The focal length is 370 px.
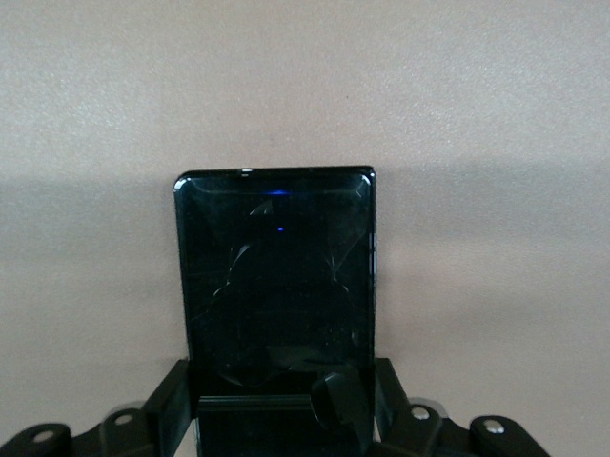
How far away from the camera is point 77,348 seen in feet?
0.47

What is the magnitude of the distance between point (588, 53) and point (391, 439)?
148mm

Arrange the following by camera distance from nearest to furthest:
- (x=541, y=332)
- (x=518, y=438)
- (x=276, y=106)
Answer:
(x=518, y=438) → (x=276, y=106) → (x=541, y=332)

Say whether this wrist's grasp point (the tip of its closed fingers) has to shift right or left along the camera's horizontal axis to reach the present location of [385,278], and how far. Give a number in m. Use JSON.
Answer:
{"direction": "right", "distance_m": 0.041}

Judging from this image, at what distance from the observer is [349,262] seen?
0.13 m

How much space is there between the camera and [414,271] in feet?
0.47

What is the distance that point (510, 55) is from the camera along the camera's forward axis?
0.13 m

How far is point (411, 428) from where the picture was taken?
102mm

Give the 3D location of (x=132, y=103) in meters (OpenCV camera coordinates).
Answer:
(-0.061, -0.045, 0.128)

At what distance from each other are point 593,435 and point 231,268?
17.5 centimetres

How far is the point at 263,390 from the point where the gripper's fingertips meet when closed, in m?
0.03

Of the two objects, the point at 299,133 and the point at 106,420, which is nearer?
the point at 106,420

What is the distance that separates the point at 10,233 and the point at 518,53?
195 millimetres

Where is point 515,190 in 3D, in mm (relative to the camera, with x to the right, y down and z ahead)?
(80, -16, 141)

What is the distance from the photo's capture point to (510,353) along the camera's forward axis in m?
0.15

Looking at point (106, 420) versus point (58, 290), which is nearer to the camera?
point (106, 420)

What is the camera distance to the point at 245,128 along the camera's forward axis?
13.1 cm

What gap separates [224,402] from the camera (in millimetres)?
141

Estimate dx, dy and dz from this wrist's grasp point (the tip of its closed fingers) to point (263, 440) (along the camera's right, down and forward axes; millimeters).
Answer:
(-7, 19, -21)

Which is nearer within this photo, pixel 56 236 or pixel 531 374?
pixel 56 236

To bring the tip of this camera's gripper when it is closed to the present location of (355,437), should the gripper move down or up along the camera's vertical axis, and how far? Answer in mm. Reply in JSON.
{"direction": "down", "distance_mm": 18}

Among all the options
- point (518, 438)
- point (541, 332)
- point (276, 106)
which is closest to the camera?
point (518, 438)

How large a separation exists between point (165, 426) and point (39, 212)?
88mm

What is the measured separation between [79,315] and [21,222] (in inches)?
1.57

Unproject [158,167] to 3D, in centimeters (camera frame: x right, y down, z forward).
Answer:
(-5.4, -2.4, 13.2)

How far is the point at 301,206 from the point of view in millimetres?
130
